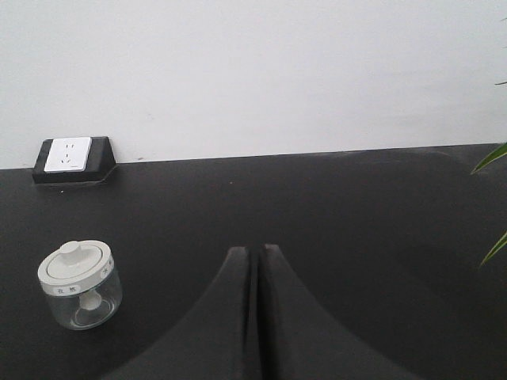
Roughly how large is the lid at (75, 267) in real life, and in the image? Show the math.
True size ≈ 6.2 cm
Edge pixels: (67, 242), (83, 292)
Size in pixels = sqrt((83 - 67)^2 + (292 - 242)^2) = 52 px
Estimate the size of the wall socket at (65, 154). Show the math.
True size ≈ 8.8 cm
Edge pixels: (48, 154), (88, 154)
Size in pixels = 88 - 48 = 40 px
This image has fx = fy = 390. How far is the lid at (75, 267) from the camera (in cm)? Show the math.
Depth = focal length * true size / size in pixels = 390 * 6.2 / 52 = 46.5 cm
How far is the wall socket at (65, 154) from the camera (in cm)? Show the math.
Depth = focal length * true size / size in pixels = 390 * 8.8 / 40 = 85.8 cm
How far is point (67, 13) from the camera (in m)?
0.766
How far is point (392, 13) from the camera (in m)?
0.753
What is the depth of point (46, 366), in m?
0.428
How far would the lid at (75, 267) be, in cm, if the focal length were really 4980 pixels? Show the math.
Depth = focal length * true size / size in pixels = 4980 * 6.2 / 52 = 593.8 cm
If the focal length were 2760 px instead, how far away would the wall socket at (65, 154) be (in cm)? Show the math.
Depth = focal length * true size / size in pixels = 2760 * 8.8 / 40 = 607.2 cm
